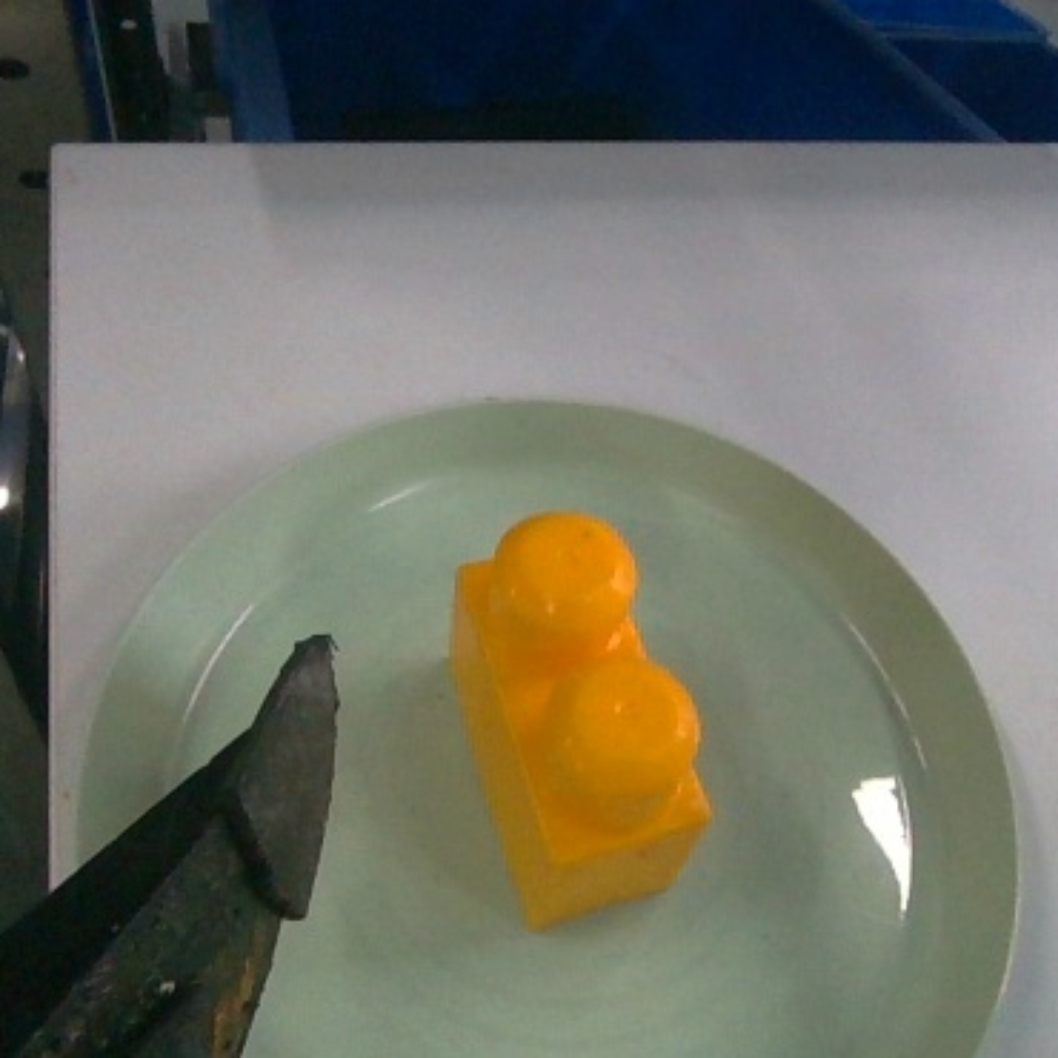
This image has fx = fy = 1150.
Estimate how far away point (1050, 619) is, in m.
0.31
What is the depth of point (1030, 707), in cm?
28.7
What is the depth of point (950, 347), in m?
0.37
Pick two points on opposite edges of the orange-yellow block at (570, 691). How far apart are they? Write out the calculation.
Real span ≈ 7.5 cm
Edges: (518, 525), (636, 896)
Span in pixels = √((636 − 518)² + (896 − 525)²) = 389 px
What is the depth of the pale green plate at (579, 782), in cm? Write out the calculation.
Real span ≈ 18.1 cm
Edges: (84, 782), (1005, 782)
Span in pixels = 1005 − 84 = 921 px
Distance = focal length × real span ÷ span in pixels = 1150 × 18.1 ÷ 921 = 22.6 cm
